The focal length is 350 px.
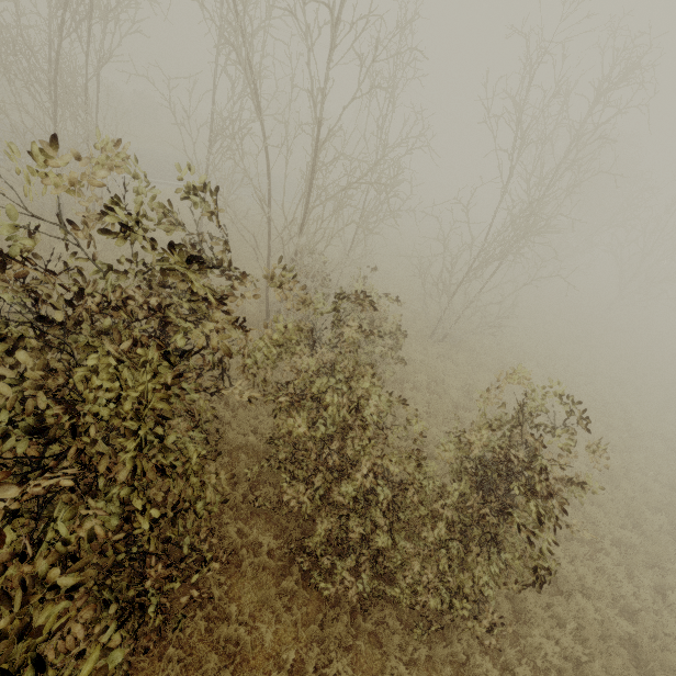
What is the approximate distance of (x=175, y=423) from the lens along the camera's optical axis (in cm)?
464

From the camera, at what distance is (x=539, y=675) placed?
262 inches

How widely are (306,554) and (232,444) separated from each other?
10.8 feet

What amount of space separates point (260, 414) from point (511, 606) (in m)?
7.10

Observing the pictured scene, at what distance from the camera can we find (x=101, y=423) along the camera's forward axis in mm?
2880

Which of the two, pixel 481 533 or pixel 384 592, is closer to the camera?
pixel 481 533

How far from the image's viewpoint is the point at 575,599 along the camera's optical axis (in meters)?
7.75

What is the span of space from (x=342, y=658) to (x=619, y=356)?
2402cm

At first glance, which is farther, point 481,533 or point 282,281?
point 481,533

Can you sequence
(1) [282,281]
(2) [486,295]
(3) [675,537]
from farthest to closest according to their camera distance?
1. (2) [486,295]
2. (3) [675,537]
3. (1) [282,281]

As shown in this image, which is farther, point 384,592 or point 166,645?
point 384,592

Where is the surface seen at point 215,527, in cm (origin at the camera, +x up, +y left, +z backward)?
(-352, 227, -648)

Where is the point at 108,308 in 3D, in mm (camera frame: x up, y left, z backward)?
(281, 2245, -3418)

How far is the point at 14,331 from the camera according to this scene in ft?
9.71

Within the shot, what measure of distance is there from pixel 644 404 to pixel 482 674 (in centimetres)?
1753

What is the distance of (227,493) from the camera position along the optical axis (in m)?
7.14

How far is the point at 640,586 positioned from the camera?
8.85m

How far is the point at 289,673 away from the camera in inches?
217

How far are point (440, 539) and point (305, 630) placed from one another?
10.1 ft

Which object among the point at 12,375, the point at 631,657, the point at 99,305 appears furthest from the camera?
the point at 631,657
